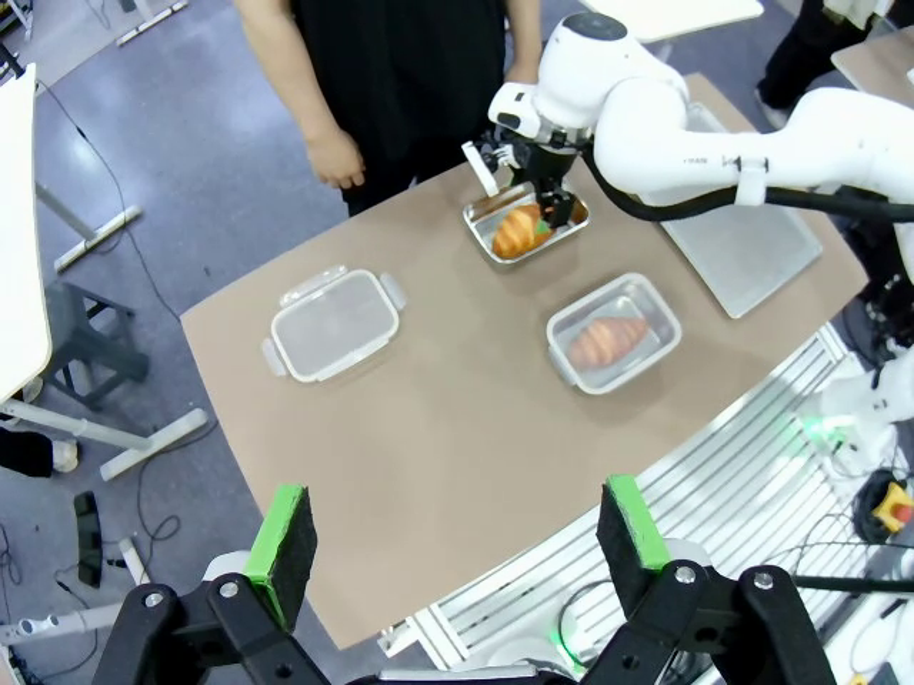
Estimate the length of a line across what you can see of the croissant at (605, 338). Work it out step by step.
Physical size ≈ 6.7 cm
Edge pixels: (594, 321), (619, 358)
Size in pixels = √((619 − 594)² + (358 − 321)²) = 45 px
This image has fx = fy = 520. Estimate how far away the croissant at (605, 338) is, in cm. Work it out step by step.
Depth = focal length × physical size ÷ size in pixels = 520 × 6.7 ÷ 45 = 77.4 cm
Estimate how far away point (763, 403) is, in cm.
89.4
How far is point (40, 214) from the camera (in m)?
1.918
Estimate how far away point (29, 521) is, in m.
1.490
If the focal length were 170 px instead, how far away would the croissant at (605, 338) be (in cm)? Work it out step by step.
Depth = focal length × physical size ÷ size in pixels = 170 × 6.7 ÷ 45 = 25.3 cm
